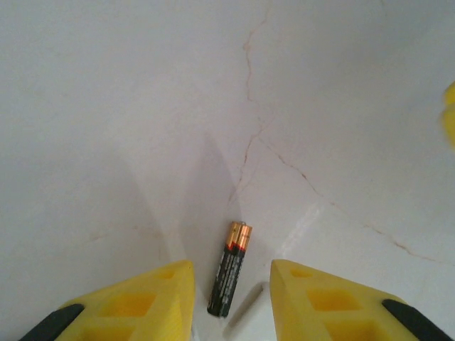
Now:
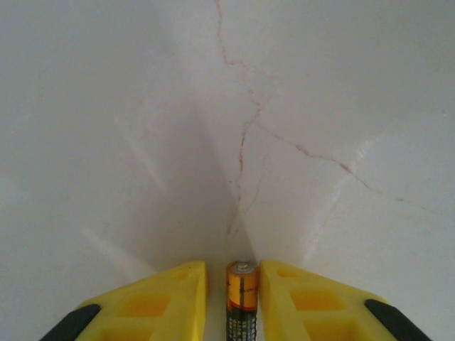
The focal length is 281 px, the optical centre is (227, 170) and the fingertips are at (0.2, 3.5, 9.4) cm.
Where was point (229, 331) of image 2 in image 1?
[225, 264]
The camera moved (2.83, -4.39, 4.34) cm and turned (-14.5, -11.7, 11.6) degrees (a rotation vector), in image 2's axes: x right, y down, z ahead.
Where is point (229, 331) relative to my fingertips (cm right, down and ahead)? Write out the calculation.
Match in image 1: (225, 264)
Lens distortion: small
With the camera's turn undone = (225, 264) rotated by (14.5, 11.7, -11.6) degrees = (293, 184)
Shift in y = 184 - 331 = -147 px
Pixels from centre = 184 - 170 = 14 px
Depth = (focal length * move down - pixels from centre * move ahead) / shift = (281 * (-4.39) - 14 * 4.34) / (-147) = (-1233.59 - 60.76) / (-147) = -1294.35 / (-147) = 8.8 cm
Right of the camera = (x - centre x) * depth / focal length = (229 - 227) * 8.8 / 281 = 0.1 cm
Down from the camera = (y - centre y) * depth / focal length = (331 - 170) * 8.8 / 281 = 5.0 cm
From the fingertips = (right, down, depth) - fingertips = (0.1, 5.0, 8.8) - (0.2, 3.5, 9.4) = (-0.1, 1.5, -0.6) cm
Between the fingers? maybe
